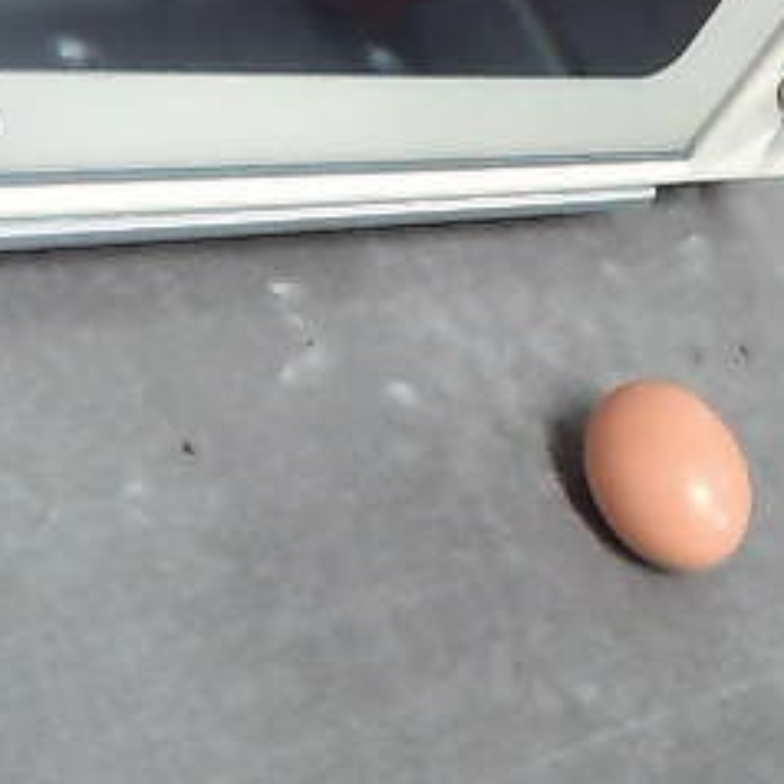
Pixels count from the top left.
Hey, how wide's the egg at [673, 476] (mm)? About 48 millimetres, judging by the image.
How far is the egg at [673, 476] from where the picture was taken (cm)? Somewhere near 42.9 centimetres.
